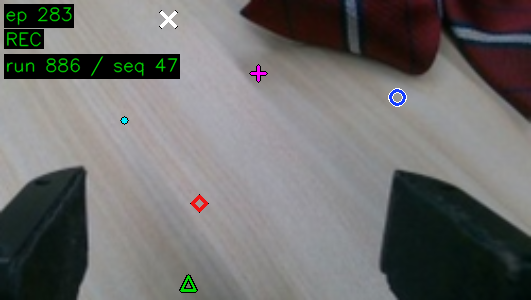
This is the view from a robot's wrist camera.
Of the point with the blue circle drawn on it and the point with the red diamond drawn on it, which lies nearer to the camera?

point with the red diamond drawn on it

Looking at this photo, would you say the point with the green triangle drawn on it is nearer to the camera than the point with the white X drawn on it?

yes

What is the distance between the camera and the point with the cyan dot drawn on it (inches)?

6.2

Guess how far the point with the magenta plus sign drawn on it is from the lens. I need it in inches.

6.8

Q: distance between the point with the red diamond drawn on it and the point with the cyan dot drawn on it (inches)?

1.5

